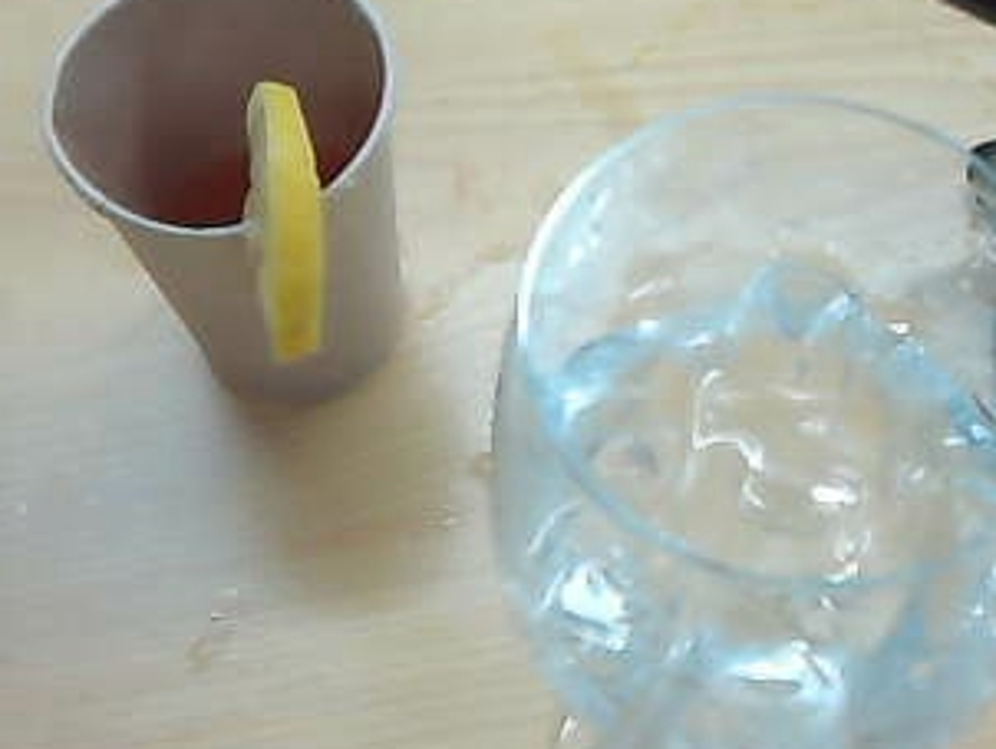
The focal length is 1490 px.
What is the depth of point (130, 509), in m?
0.363
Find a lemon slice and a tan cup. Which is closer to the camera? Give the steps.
Lemon slice: at (285, 209), depth ≈ 27.0 cm
Tan cup: at (159, 70), depth ≈ 34.6 cm
Depths: 27.0 < 34.6
Closer to the camera: lemon slice
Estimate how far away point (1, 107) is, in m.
0.429
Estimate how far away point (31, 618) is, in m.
0.348
